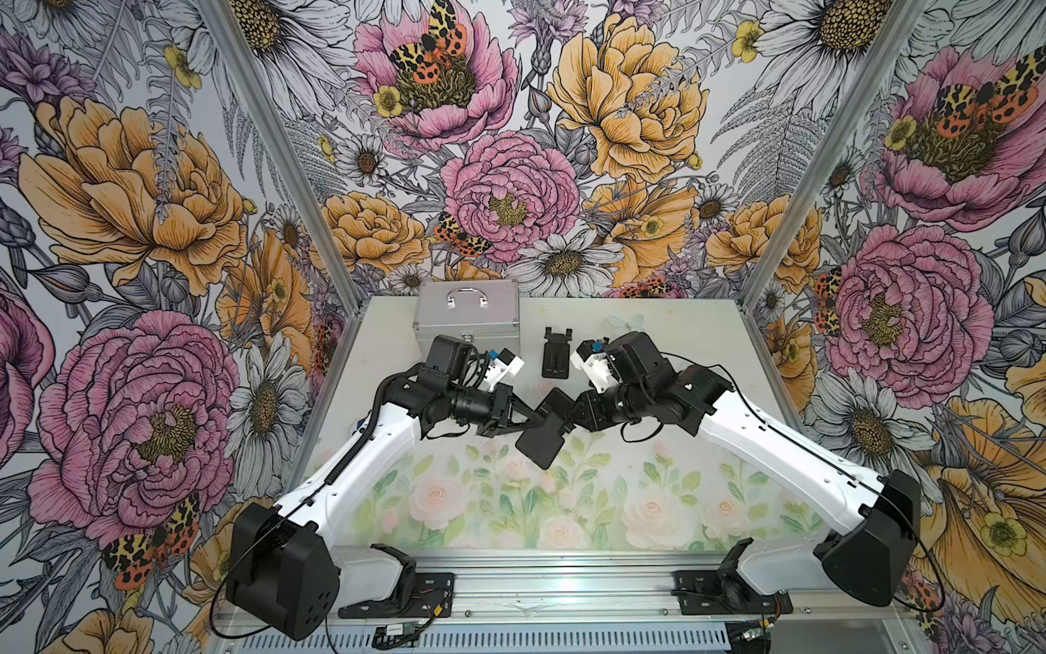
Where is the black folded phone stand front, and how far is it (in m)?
(557, 352), 1.029 m
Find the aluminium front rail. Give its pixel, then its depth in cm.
(515, 594), 77.1 cm
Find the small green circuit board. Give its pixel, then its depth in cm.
(405, 631), 71.5 cm
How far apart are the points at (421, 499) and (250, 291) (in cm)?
54.5
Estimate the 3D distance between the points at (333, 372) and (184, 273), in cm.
51.5
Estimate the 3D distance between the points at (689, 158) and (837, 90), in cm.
30.0
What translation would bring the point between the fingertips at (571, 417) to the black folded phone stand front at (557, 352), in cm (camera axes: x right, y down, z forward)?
-1.2, -10.8, 27.4
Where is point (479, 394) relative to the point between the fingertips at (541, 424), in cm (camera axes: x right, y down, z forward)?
-10.2, -5.6, -3.7
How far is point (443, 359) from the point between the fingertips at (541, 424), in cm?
20.7
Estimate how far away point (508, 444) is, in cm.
94.7
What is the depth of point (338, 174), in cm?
97.0
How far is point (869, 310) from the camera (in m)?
0.83
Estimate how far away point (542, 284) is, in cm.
123.7
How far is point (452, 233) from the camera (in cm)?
109.7
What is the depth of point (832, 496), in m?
0.43
